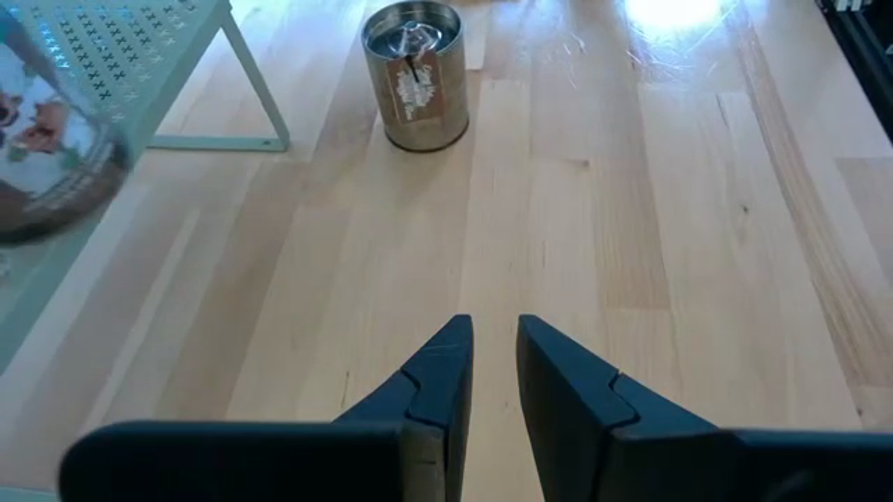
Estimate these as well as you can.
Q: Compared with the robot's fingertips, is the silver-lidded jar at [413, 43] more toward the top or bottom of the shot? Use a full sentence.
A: The silver-lidded jar at [413, 43] is closer to the top edge than the robot's fingertips.
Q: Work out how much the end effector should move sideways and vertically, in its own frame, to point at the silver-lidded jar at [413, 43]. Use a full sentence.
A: To center the silver-lidded jar at [413, 43] on the tool axis, the gripper moves 3.7 cm to the left and 8.7 cm up.
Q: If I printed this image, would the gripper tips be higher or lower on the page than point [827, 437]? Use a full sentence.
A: The gripper tips are higher in the image.
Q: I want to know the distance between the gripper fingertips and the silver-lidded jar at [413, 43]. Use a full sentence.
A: The separation between the fingertips and the silver-lidded jar at [413, 43] measures 27.0 cm.
